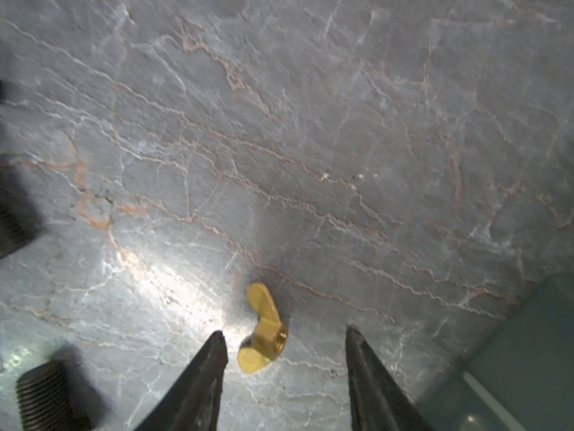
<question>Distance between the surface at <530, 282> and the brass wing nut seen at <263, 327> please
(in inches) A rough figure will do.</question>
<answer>Approximately 5 inches.</answer>
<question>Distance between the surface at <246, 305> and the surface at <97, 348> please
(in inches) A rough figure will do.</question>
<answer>Approximately 3 inches.</answer>
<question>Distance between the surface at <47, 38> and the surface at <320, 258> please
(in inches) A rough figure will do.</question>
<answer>Approximately 6 inches.</answer>
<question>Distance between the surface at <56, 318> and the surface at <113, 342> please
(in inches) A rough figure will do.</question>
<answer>Approximately 1 inch.</answer>
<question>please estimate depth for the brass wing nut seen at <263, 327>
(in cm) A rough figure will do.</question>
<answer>Approximately 11 centimetres.</answer>
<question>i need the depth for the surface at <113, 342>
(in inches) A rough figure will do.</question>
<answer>Approximately 4 inches.</answer>
